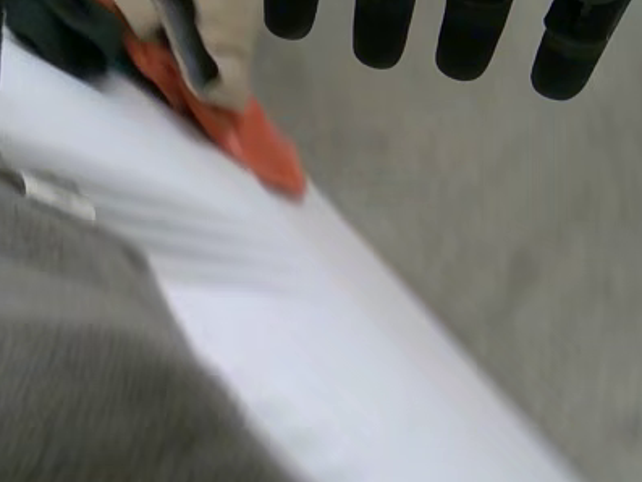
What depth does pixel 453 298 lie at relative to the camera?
0.727 meters

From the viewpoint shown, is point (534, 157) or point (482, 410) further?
point (534, 157)

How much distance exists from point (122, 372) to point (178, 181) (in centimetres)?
29.1

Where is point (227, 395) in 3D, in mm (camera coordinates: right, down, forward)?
(-49, 80, 323)

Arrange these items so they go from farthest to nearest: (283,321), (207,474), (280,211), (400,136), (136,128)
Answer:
1. (400,136)
2. (280,211)
3. (136,128)
4. (283,321)
5. (207,474)

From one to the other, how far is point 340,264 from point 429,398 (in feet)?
0.572

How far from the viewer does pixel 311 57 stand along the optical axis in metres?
0.876

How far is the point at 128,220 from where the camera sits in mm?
407

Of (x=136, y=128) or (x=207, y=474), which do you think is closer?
(x=207, y=474)

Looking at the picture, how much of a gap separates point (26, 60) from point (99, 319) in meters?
0.323

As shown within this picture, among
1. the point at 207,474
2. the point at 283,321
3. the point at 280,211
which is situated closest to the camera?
the point at 207,474

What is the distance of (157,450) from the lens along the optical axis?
227 mm

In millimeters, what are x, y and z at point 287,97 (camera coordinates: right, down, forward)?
(-48, -194, 889)

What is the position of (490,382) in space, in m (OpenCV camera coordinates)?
(0.180, 0.151, 0.686)

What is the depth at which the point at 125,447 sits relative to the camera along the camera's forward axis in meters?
0.215

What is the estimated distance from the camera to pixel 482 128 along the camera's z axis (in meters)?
0.737

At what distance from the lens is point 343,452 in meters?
0.358

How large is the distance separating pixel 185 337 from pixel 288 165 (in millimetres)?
406

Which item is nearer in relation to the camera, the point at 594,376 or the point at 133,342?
the point at 133,342

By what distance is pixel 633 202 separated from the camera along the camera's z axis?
64.8 centimetres

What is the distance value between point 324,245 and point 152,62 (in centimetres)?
24.2

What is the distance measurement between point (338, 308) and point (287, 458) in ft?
0.753

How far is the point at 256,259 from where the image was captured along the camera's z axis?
1.627 ft
